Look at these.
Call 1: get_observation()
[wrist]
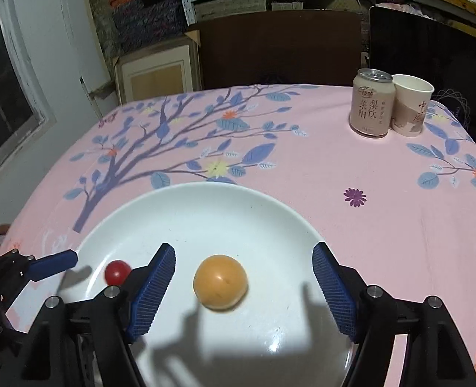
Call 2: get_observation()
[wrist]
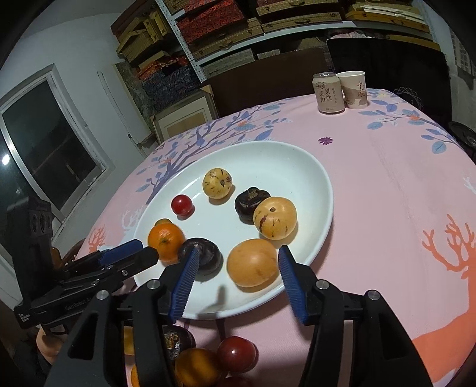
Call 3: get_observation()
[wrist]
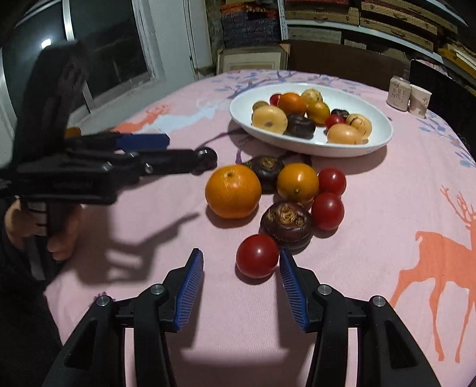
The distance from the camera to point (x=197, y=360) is 0.087 m.
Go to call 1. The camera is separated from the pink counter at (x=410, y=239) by 0.174 m.
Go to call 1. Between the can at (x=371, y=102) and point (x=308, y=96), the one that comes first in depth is the can at (x=371, y=102).
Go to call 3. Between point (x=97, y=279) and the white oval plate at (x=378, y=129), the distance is 0.404 m.
